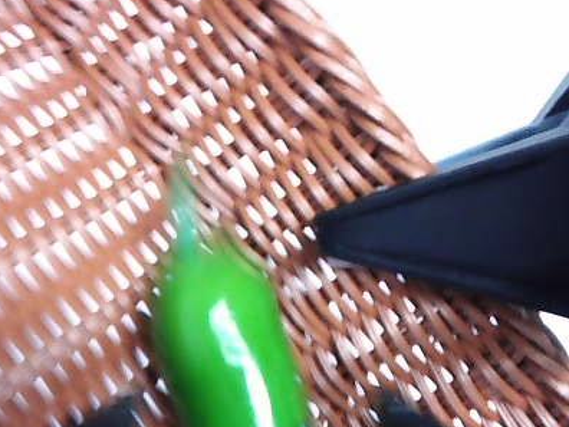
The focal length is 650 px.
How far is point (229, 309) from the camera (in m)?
0.144
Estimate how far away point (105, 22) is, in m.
0.174
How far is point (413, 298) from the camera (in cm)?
17.6
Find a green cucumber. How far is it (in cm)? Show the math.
Pixel: (234, 394)
Endpoints: (177, 414), (301, 375)
Size in the image = sqrt((301 - 177)^2 + (414 - 375)^2) = 130 px
Real size: about 2.9 cm
Distance from the camera = focal length * real size / size in the image = 650 * 2.9 / 130 = 14.5 cm
